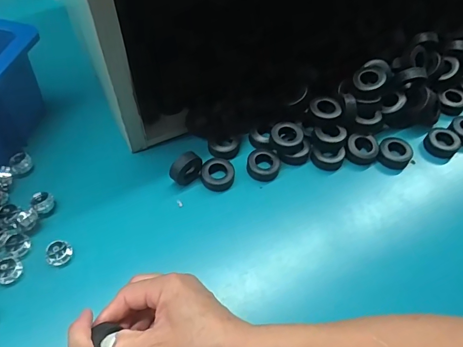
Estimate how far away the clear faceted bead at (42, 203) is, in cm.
41.3
